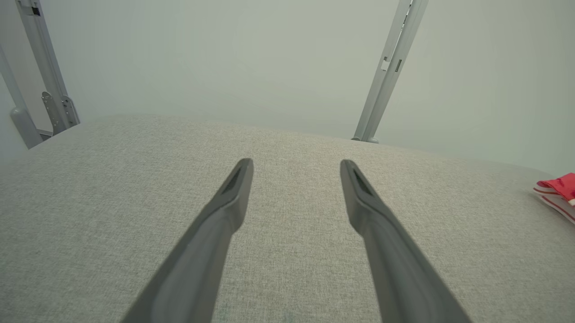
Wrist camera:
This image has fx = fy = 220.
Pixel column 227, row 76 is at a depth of 65.7 centimetres.
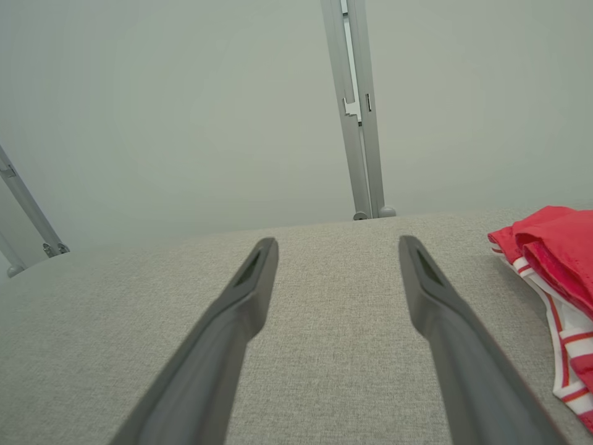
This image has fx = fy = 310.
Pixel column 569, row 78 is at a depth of 51.0 centimetres.
